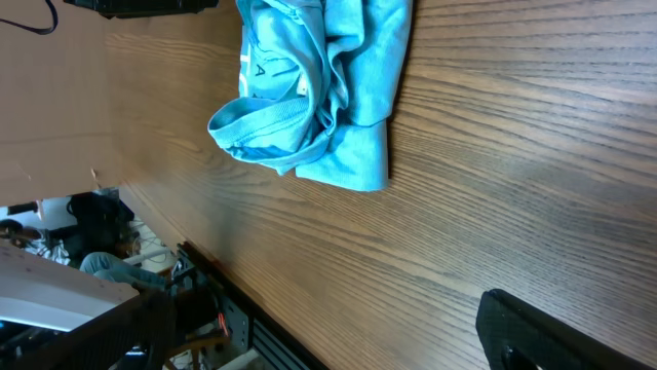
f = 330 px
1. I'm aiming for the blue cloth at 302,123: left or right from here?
left
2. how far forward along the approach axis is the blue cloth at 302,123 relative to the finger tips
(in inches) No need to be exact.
8 inches
